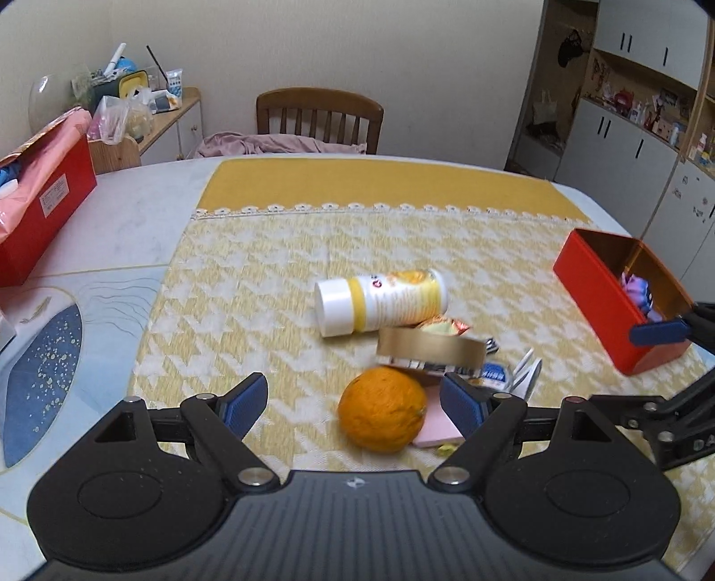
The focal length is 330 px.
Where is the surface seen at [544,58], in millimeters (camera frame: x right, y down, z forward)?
(1739, -2195, 2086)

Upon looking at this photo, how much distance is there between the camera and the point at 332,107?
980mm

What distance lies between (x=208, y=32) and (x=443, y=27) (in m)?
0.824

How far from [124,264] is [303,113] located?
94.7cm

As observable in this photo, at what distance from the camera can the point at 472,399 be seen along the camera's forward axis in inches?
4.32

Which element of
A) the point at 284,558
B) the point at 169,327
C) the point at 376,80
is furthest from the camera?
the point at 376,80

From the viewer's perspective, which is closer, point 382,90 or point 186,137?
point 186,137

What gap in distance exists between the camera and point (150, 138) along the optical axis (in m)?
0.565

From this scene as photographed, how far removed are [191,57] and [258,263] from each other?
1.026 meters

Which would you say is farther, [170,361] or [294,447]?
[170,361]

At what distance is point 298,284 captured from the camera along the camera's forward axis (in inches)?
12.50

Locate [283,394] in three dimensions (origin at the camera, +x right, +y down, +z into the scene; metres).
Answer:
(-0.051, 0.069, 0.233)

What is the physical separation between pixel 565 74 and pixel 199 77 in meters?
3.039

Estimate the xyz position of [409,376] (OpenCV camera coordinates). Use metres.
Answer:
(0.034, 0.048, 0.201)

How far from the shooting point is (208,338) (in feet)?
0.851

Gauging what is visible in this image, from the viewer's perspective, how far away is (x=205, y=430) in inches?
2.99

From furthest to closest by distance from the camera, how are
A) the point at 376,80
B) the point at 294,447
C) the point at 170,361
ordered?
1. the point at 376,80
2. the point at 170,361
3. the point at 294,447

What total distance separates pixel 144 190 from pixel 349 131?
79.6 centimetres

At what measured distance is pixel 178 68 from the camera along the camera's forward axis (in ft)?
2.711

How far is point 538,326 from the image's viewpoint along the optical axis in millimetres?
308

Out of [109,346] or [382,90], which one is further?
[382,90]

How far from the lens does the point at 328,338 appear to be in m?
0.275

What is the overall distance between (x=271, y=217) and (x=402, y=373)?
0.910 feet
